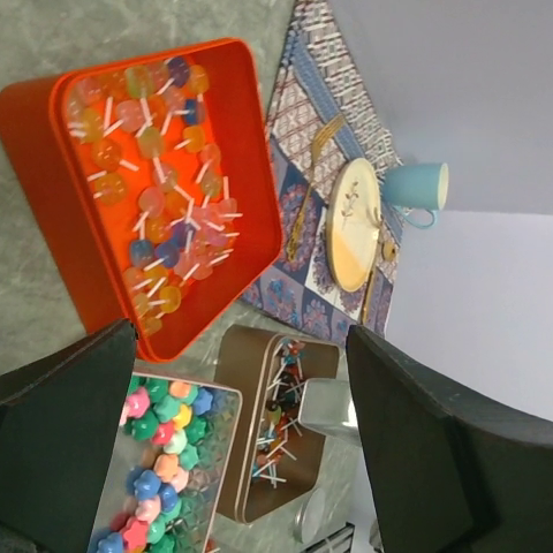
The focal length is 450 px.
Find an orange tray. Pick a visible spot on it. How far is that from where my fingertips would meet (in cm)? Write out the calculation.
Where the fingertips would meet: at (240, 333), depth ~ 14.9 cm
Orange tray: at (88, 233), depth ~ 25.0 cm
Ahead = object depth - fingertip depth = 25.0 - 14.9 = 10.1 cm
Right of the fingertips ~ -8.9 cm
Down from the fingertips ~ -4.3 cm
Distance = sqrt(ahead**2 + right**2 + down**2) = sqrt(10.1**2 + (-8.9)**2 + (-4.3)**2) = 14.1 cm
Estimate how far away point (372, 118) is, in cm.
74.1
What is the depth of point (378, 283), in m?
0.879
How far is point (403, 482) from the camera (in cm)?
9.2
